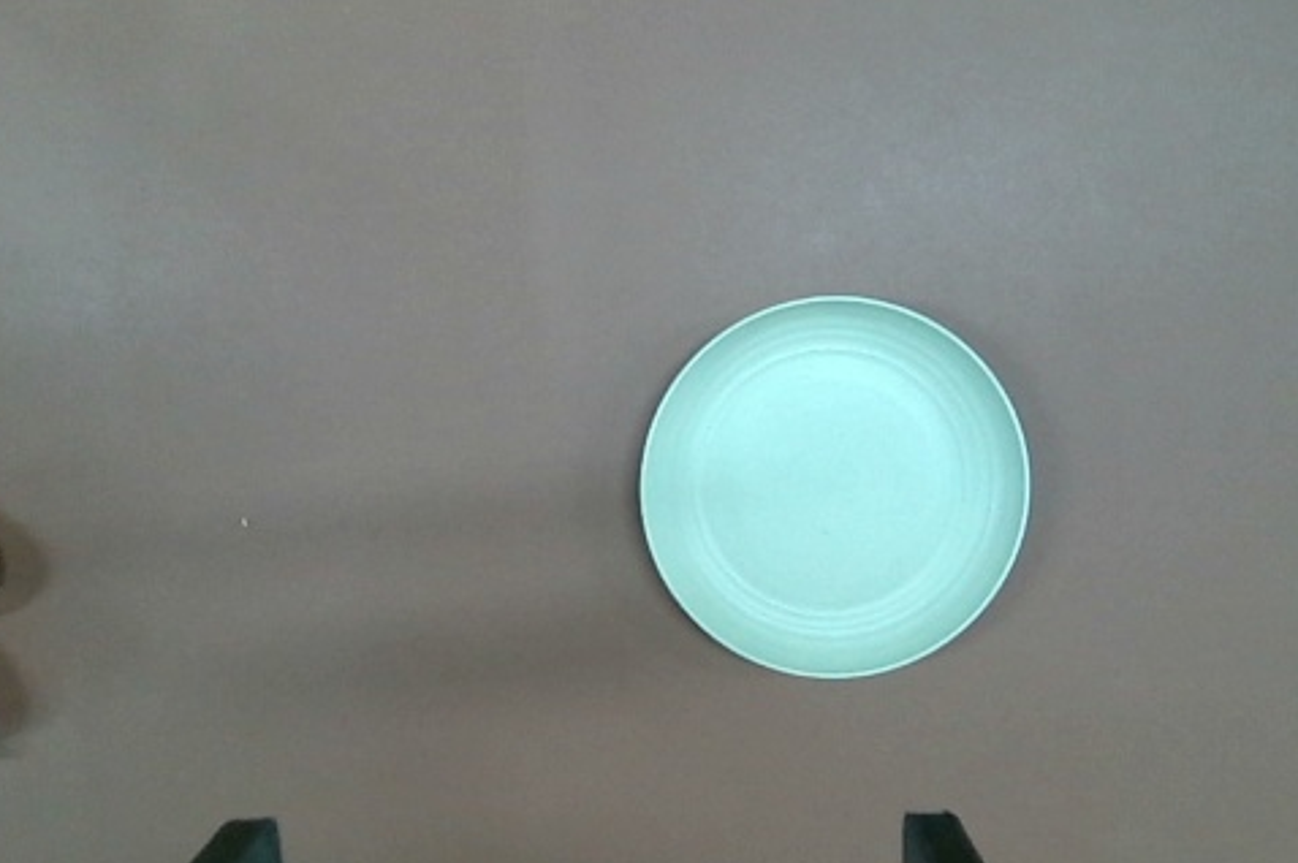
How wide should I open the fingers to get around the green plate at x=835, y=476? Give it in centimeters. 22.6
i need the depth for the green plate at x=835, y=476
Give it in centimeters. 63.1
